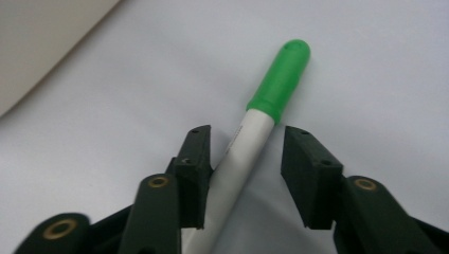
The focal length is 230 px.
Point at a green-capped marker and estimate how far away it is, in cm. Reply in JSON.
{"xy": [268, 101], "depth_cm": 11.0}
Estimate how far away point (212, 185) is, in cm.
9.6
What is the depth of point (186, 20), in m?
0.14
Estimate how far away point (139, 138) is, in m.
0.12
